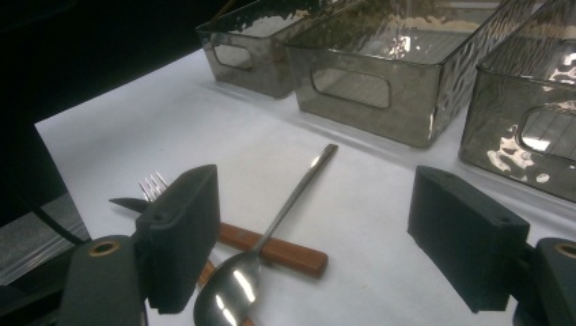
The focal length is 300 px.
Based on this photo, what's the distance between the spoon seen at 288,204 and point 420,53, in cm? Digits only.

28.8

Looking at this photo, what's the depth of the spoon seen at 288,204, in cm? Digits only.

22.7

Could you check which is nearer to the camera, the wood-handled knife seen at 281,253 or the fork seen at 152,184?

wood-handled knife

